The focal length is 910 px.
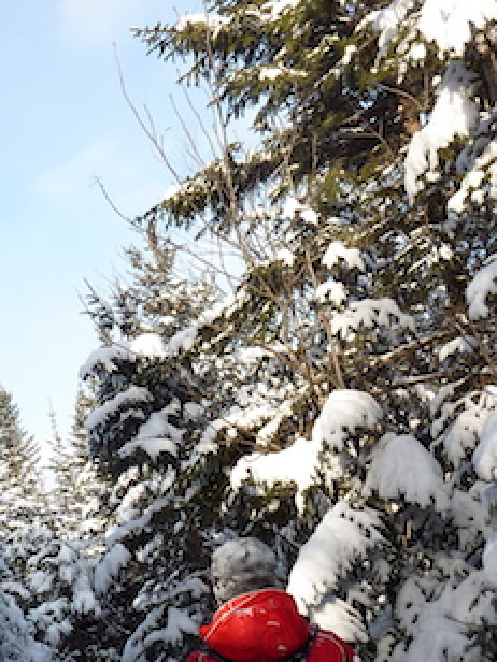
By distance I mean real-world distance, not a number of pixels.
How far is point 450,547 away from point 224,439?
2260mm

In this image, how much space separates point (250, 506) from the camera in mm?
7924

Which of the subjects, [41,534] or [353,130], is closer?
[353,130]

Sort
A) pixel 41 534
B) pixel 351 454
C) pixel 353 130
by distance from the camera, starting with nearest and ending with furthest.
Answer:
pixel 351 454 → pixel 353 130 → pixel 41 534

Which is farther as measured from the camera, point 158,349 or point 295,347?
point 158,349

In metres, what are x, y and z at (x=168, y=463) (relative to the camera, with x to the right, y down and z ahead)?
(-1.02, 1.71, 11.54)

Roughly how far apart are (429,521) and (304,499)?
1.38 metres

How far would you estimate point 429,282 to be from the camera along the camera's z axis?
9575mm

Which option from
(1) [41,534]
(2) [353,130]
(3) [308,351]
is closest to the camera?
(3) [308,351]

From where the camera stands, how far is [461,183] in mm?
7834

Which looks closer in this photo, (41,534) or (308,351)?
(308,351)

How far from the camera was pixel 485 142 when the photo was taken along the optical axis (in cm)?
806

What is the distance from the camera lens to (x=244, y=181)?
1123 centimetres

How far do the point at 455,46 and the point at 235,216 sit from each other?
1.88m

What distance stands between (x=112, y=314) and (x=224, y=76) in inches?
175

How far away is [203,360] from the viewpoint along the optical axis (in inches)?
475

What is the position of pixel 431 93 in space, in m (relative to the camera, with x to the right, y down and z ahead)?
(1.67, -2.16, 9.27)

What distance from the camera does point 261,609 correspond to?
378 cm

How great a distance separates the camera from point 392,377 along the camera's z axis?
8917 millimetres

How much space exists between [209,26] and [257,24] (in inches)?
19.3

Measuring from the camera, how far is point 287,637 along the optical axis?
3.73m

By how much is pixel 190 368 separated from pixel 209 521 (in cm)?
203

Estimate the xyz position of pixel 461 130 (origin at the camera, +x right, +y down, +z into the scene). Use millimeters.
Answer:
(1655, -1540, 7842)
